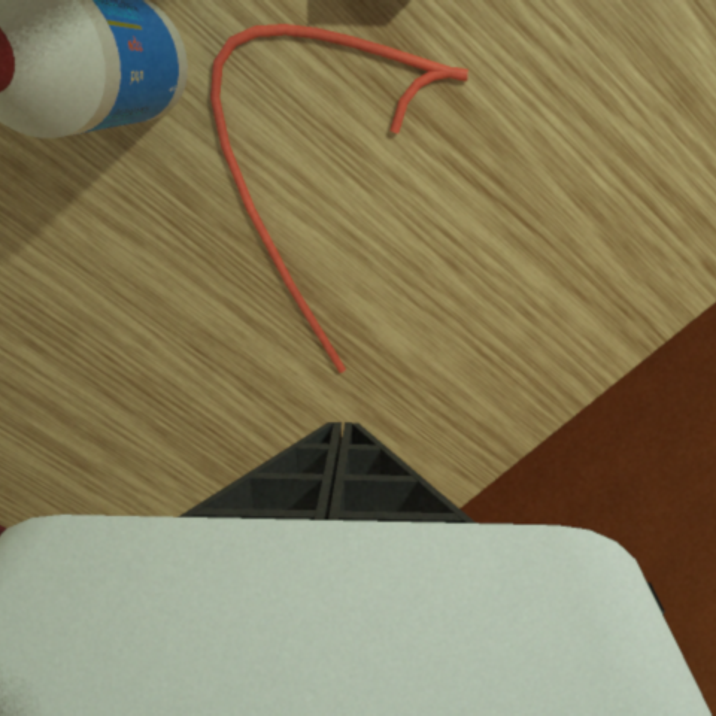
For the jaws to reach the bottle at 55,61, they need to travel 13 cm to the left, 8 cm up and 16 cm forward.
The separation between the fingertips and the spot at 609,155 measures 31 cm.
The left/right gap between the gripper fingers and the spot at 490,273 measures 8 cm to the right.
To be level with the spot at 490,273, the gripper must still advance 28 cm.
